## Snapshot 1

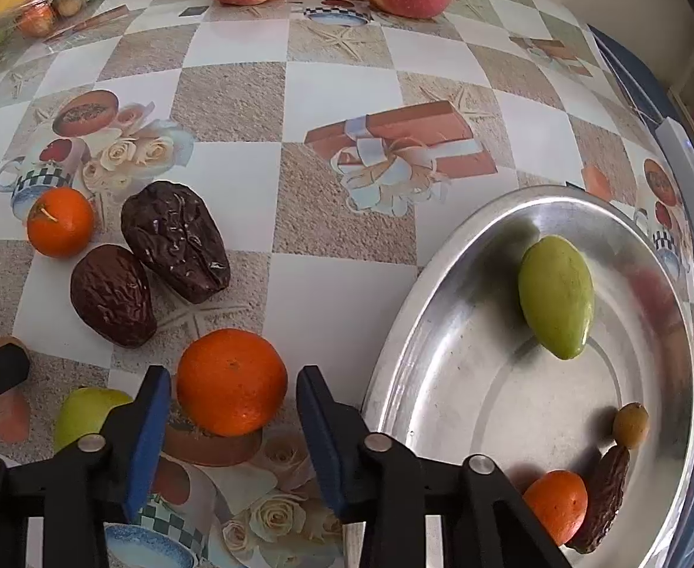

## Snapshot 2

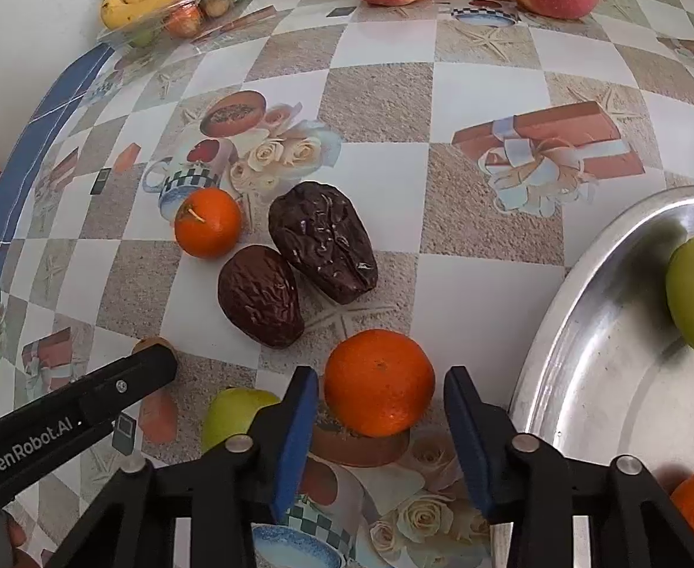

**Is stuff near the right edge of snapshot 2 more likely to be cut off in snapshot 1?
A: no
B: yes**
A

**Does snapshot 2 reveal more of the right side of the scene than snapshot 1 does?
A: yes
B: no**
B

